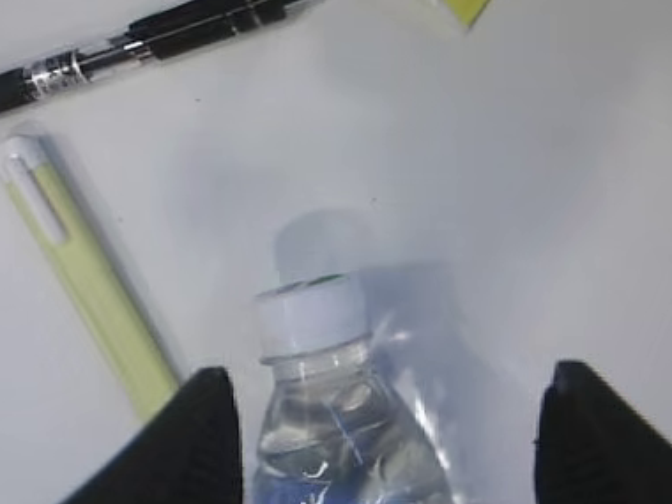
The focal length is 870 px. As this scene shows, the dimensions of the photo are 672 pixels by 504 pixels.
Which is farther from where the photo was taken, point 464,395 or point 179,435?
point 464,395

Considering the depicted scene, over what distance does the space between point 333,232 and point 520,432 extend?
86 mm

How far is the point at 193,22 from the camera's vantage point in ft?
0.879

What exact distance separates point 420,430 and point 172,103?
12.9cm

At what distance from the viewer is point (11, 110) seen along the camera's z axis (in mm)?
289

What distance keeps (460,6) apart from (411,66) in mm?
24

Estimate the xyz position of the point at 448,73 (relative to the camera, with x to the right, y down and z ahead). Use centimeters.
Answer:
(3.5, -5.6, 26.6)

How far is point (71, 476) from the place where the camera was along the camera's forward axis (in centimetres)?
29.8

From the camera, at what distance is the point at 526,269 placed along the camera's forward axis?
0.268m

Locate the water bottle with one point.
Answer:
(354,496)

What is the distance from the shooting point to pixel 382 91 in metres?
0.269

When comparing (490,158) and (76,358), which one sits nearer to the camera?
(490,158)

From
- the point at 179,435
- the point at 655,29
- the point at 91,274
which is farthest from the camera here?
the point at 91,274

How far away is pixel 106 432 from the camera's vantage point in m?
0.294

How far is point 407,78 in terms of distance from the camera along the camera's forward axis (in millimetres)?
268

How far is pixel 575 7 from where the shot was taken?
0.258 meters

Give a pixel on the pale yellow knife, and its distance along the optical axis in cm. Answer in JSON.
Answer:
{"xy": [89, 296], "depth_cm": 28.1}

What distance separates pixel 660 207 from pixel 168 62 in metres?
0.161

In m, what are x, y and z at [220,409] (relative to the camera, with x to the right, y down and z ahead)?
(-0.014, 0.019, 0.106)
